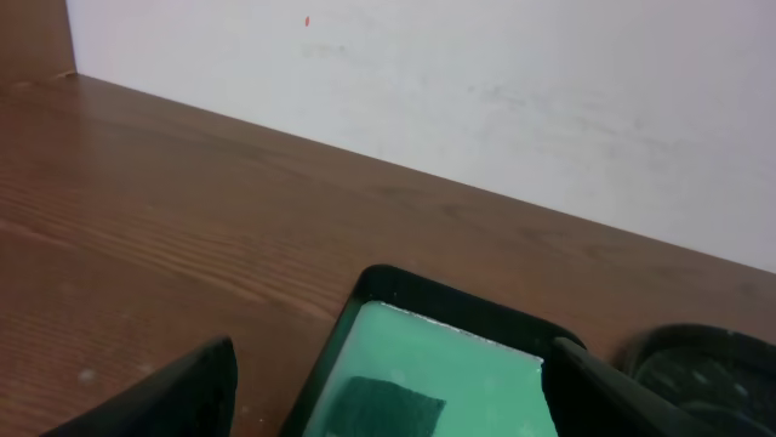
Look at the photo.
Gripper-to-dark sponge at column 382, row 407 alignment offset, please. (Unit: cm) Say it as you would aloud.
zero centimetres to the left, thirteen centimetres down

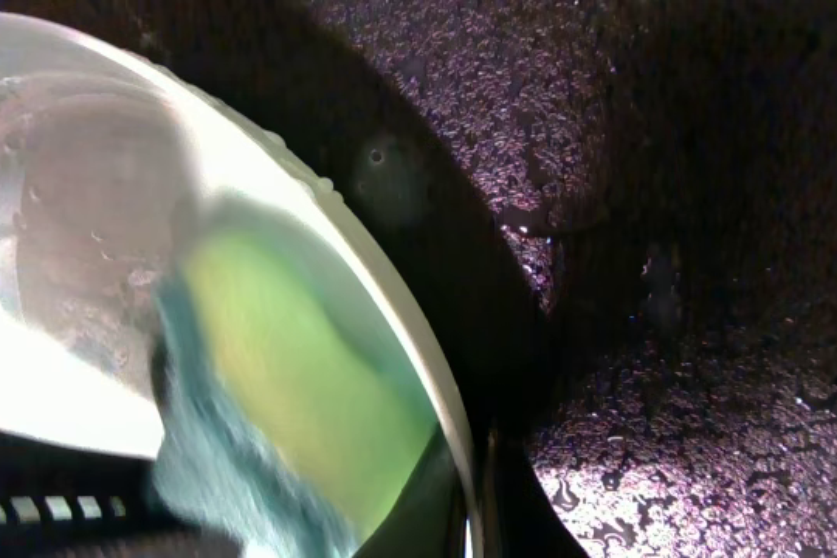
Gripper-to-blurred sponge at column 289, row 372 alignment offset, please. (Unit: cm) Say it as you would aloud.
four centimetres to the left, zero centimetres up

